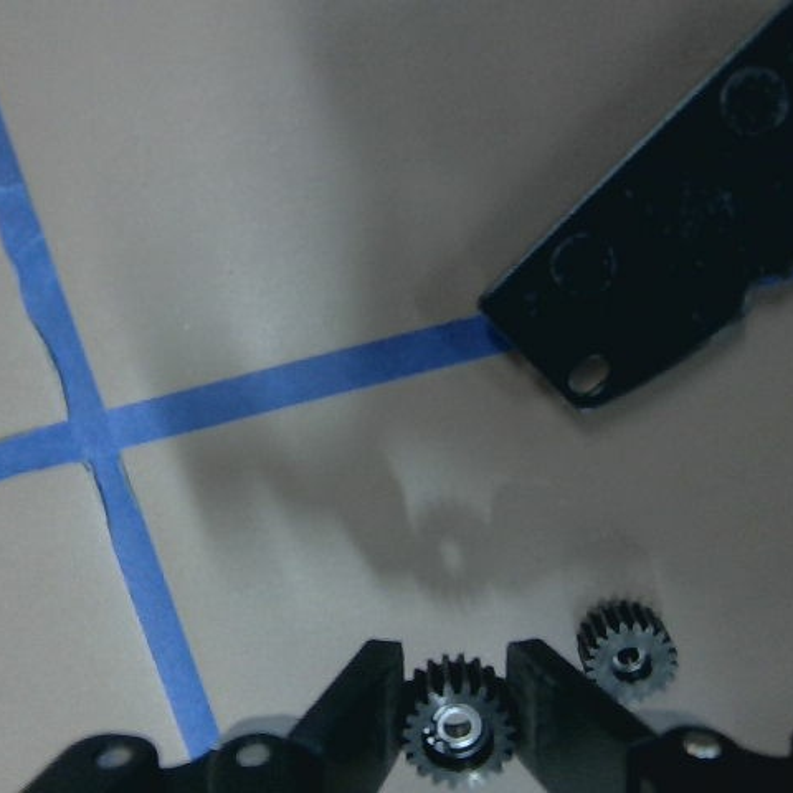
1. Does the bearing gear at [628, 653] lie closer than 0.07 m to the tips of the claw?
yes
